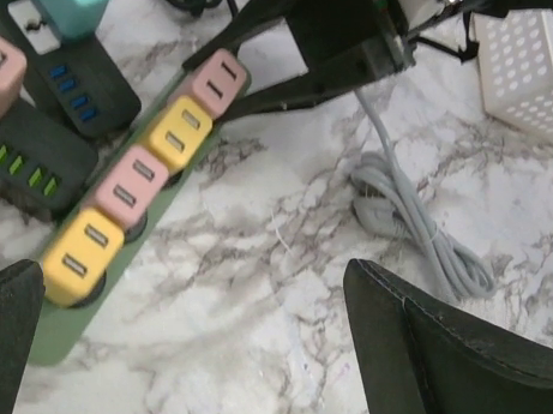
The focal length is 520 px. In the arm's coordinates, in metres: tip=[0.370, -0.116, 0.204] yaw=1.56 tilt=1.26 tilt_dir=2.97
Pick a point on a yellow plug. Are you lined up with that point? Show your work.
Yellow plug: at (83, 255)
Where the gripper would land if lowered vertically: (70, 330)
Gap right in the picture ≈ -0.006 m (measured parallel to the ground, though from here the point appears right of the landing spot)
Gap up in the picture ≈ 0.031 m
Picture right, in the arm's axes = (cos(yaw), sin(yaw)) = (cos(1.56), sin(1.56)) = (0.011, 1.000)
Picture up, in the arm's axes = (-sin(yaw), cos(yaw)) = (-1.000, 0.011)
Move = gap right × picture right + gap up × picture up = -0.006 × (0.011, 1.000) + 0.031 × (-1.000, 0.011) = (-0.031, -0.006) m
New position = tip + move = (0.370, -0.116) + (-0.031, -0.006) = (0.339, -0.122) m
Length of the move = √((-0.031)² + (-0.006)²) = 0.032 m
Lined up (within 0.02 m)? 0.032 ≥ 0.02, so no
